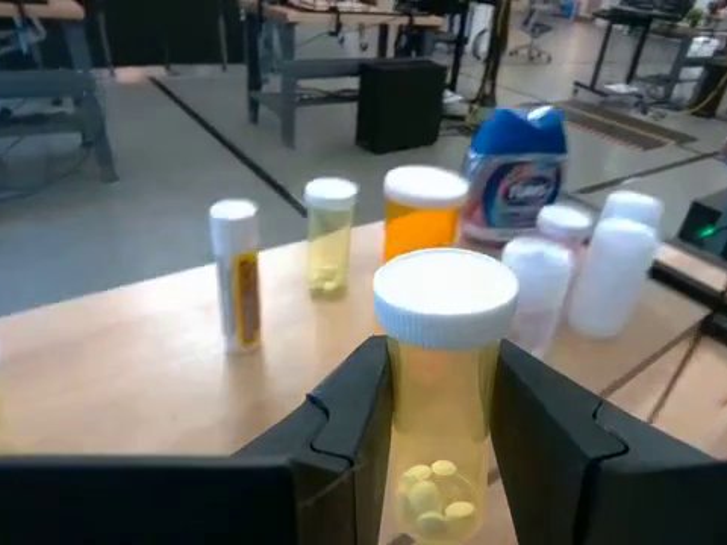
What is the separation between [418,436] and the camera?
0.096 metres

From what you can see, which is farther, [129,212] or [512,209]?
[129,212]

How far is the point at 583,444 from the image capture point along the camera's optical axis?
0.061m

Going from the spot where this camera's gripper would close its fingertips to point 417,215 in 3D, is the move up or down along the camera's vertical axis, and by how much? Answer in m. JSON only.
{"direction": "up", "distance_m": 0.050}

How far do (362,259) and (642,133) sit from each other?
14.948 feet

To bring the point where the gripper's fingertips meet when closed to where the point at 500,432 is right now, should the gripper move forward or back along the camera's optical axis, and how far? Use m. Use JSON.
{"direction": "back", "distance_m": 0.018}

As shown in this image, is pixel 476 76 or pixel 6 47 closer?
pixel 6 47

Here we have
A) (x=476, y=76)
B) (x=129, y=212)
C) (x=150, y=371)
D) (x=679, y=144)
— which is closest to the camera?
(x=150, y=371)

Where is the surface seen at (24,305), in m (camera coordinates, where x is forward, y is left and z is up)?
(1.826, 1.199, -0.117)

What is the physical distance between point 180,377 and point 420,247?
13.6cm

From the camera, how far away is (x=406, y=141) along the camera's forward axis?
3376 mm

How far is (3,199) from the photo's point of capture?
2475 millimetres

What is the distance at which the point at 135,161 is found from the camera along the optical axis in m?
2.944

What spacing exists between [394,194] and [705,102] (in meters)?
5.512

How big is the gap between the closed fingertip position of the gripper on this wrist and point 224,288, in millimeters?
137

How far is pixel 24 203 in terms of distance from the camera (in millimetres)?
2442

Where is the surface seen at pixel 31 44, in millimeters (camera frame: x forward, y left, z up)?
(2731, 1756, 1209)

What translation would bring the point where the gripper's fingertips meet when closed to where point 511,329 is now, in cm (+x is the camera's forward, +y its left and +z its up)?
(12.5, -5.3, -0.8)

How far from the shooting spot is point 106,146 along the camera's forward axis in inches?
105.37

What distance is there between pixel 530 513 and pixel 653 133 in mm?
4797

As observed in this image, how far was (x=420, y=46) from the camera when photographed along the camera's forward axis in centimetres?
358.1

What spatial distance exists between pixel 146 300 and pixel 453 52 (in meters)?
4.234

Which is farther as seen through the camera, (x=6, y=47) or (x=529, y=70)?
(x=529, y=70)

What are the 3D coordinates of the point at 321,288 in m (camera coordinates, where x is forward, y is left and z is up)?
(0.284, 0.023, -0.009)

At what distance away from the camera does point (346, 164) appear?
10.271ft

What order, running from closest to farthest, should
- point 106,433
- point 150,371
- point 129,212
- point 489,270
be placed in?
1. point 489,270
2. point 106,433
3. point 150,371
4. point 129,212

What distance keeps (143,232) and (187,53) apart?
2.795 metres
